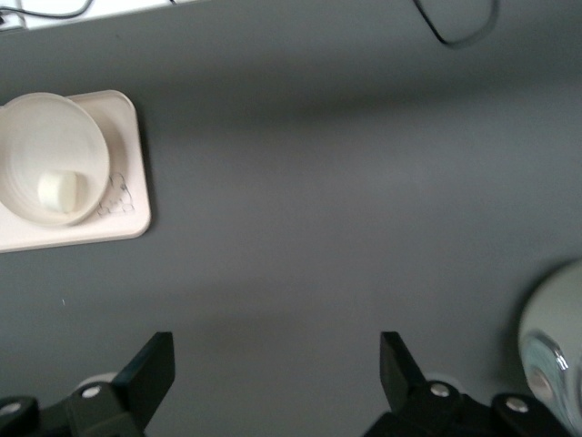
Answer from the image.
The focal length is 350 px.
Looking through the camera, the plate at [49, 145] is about 21 inches away.
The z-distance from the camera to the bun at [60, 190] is 22 inches.
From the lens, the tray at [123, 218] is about 22 inches away.
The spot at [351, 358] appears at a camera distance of 22 inches.
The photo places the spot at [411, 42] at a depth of 20 inches.
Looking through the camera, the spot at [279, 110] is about 21 inches away.
